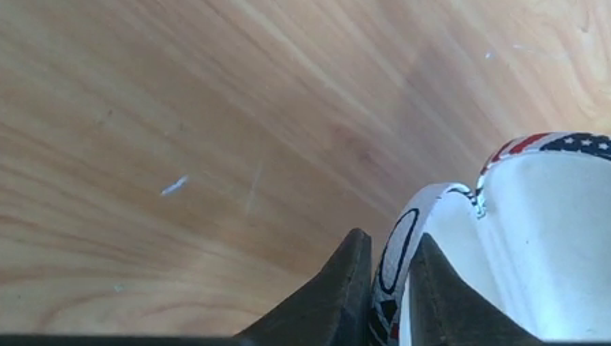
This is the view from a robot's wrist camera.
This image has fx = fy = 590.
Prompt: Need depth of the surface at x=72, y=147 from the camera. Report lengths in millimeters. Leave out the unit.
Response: 124

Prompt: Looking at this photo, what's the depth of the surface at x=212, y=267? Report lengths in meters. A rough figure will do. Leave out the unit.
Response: 0.16

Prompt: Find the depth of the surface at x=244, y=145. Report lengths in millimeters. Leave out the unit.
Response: 151

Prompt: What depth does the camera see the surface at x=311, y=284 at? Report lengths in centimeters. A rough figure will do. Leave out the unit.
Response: 11

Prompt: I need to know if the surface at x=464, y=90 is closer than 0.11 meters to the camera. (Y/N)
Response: N.

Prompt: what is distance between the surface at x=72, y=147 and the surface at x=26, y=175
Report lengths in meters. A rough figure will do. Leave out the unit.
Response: 0.01

